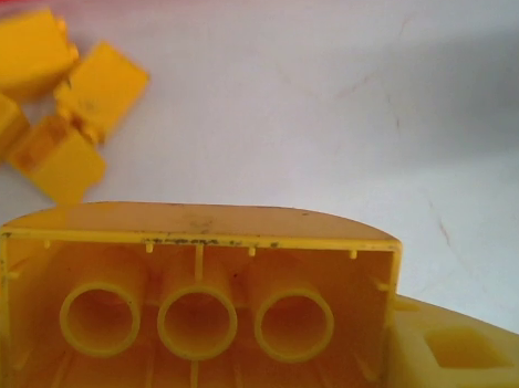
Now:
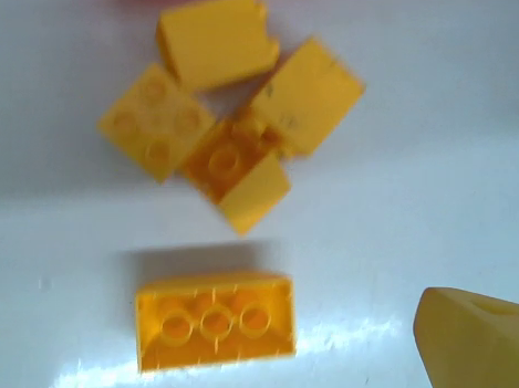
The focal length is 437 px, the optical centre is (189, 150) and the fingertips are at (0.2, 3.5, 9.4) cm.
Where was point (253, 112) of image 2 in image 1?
[59, 102]
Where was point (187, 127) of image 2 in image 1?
out of view
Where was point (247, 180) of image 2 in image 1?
[56, 155]
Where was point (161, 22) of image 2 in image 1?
out of view
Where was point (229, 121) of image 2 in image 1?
[49, 115]
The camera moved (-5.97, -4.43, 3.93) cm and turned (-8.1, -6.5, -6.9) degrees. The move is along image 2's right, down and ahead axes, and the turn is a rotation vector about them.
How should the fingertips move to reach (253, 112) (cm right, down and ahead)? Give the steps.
In image 1: (59, 102)
Lens distortion: small
With the camera's turn undone = (59, 102) rotated by (8.1, 6.5, 6.9) degrees = (119, 28)
Parallax in x = 119 - 253 = -134 px
Pixels from centre = 119 - 189 = -70 px
Depth = (focal length * move right - pixels from centre * move ahead) / parallax = (437 * (-5.97) - (-70) * 3.93) / (-134) = (-2608.89 - (-275.1)) / (-134) = -2333.79 / (-134) = 17.4 cm
Right of the camera = (x - centre x) * depth / focal length = (253 - 189) * 17.4 / 437 = 2.5 cm
Down from the camera = (y - centre y) * depth / focal length = (112 - 150) * 17.4 / 437 = -1.5 cm
From the fingertips = (right, down, depth) - fingertips = (2.5, -1.5, 17.4) - (0.2, 3.5, 9.4) = (2.3, -5.0, 8.0) cm
Between the fingers? no
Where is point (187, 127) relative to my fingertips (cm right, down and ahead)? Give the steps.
In image 1: out of view, so can't triangulate
Estimated depth ~ 15.7 cm
Right of the camera = (x - centre x) * depth / focal length = (187 - 189) * 15.7 / 437 = -0.1 cm
Down from the camera = (y - centre y) * depth / focal length = (127 - 150) * 15.7 / 437 = -0.8 cm
From the fingertips = (right, down, depth) - fingertips = (-0.1, -0.8, 15.7) - (0.2, 3.5, 9.4) = (-0.3, -4.3, 6.3) cm
Between the fingers? no
